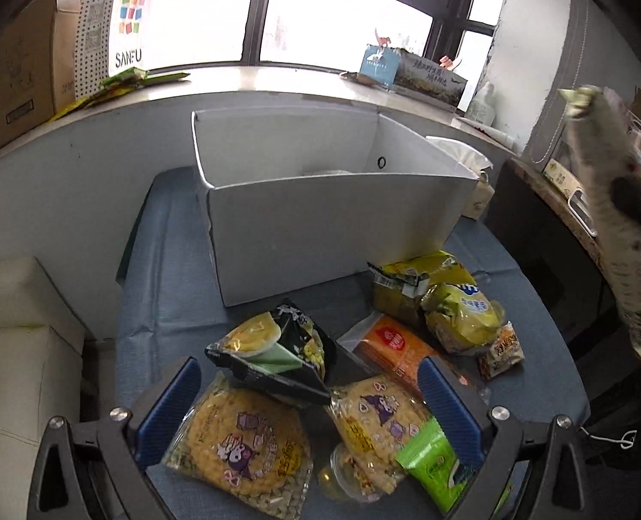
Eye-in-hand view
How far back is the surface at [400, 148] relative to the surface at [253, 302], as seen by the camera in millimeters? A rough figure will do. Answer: approximately 129 mm
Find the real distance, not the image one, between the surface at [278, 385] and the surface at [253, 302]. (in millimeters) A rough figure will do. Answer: approximately 114 mm
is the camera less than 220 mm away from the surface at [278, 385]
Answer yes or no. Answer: yes
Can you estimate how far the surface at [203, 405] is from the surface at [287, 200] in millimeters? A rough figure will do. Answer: approximately 150 mm
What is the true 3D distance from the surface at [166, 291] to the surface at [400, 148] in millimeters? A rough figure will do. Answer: approximately 362 mm
